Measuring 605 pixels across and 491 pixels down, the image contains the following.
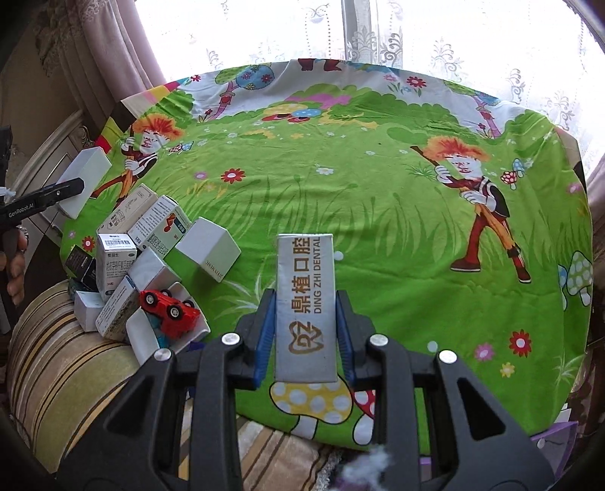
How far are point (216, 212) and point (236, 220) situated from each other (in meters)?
0.036

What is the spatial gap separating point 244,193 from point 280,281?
0.191 m

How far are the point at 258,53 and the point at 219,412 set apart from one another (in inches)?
29.61

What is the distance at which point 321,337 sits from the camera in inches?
4.17

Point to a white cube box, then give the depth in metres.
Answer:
(208, 252), 0.188 metres

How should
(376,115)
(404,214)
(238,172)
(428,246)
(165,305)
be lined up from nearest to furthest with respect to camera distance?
1. (165,305)
2. (428,246)
3. (404,214)
4. (238,172)
5. (376,115)

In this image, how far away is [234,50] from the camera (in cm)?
49.9

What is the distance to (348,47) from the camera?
443mm

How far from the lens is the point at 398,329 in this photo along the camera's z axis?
171mm

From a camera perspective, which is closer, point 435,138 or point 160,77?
point 435,138

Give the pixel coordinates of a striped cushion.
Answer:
[64, 370]

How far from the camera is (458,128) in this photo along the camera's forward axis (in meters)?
0.332

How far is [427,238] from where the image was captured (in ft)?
0.713

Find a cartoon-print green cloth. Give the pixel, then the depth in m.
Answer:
[378,196], 0.258 m

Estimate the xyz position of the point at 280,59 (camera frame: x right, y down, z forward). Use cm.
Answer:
(-7.5, -50.8, 53.0)

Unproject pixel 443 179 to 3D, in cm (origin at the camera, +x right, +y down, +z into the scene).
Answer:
(18.2, -7.3, 26.4)

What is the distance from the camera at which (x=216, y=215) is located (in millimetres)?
269

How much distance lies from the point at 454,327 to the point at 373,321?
76 millimetres

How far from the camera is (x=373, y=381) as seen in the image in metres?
0.064

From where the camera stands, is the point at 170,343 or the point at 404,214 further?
the point at 404,214

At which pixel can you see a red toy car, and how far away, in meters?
[170, 312], 0.163 meters
